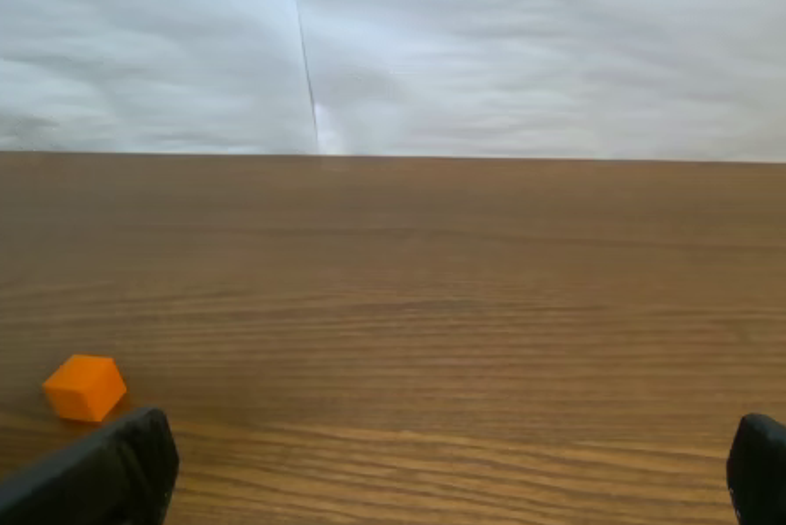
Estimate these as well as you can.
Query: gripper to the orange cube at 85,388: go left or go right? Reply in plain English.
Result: Should be left.
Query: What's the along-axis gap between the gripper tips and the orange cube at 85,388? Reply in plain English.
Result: 14.3 centimeters from the fingertips.
